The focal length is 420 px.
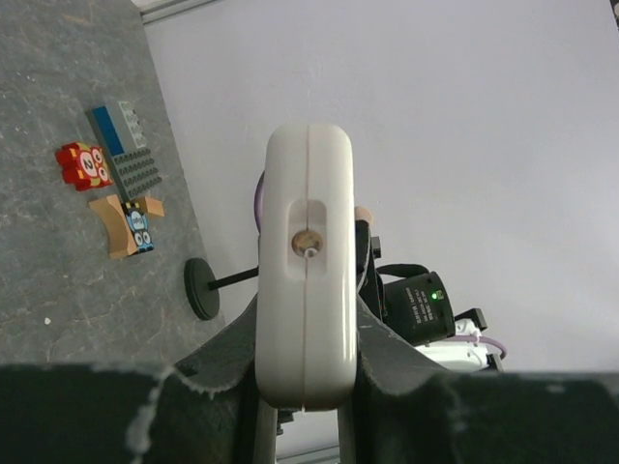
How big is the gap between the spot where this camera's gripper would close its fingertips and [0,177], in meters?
0.369

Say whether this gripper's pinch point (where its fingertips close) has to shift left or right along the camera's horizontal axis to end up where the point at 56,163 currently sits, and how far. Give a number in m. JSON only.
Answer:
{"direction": "left", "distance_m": 0.279}

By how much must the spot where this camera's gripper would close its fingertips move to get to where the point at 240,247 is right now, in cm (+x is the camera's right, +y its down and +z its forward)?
(-14.8, 1.5, 75.4)

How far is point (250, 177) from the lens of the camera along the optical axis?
35.56 inches

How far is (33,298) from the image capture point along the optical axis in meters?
0.378

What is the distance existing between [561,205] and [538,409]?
95.7 cm

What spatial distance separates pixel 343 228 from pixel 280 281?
14 millimetres

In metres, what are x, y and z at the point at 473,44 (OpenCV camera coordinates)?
(0.342, -0.390, 0.858)

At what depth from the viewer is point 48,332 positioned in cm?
38.4

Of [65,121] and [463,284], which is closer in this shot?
[65,121]

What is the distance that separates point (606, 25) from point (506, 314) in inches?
24.60

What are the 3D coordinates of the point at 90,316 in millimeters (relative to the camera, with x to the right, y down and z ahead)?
(-235, 91, 446)

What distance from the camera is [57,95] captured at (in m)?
0.498

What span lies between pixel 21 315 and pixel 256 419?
14.80 inches

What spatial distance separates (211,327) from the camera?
77.0cm

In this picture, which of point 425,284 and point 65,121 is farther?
point 65,121

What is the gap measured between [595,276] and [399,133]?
1.633 feet

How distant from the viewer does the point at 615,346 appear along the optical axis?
33.14 inches

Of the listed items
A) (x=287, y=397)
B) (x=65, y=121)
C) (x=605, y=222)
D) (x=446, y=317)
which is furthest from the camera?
(x=605, y=222)

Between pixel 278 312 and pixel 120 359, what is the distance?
483 mm

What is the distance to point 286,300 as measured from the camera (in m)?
0.066

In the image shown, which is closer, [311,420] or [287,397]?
[287,397]

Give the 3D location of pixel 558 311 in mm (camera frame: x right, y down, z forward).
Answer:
(516, 165, 851)

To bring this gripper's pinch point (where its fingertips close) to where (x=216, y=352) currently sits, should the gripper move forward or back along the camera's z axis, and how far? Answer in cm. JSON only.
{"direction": "back", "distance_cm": 6.6}

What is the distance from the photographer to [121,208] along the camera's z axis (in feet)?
1.808

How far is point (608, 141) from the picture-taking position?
834 millimetres

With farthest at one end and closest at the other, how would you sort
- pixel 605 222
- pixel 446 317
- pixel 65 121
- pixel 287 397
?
1. pixel 605 222
2. pixel 65 121
3. pixel 446 317
4. pixel 287 397
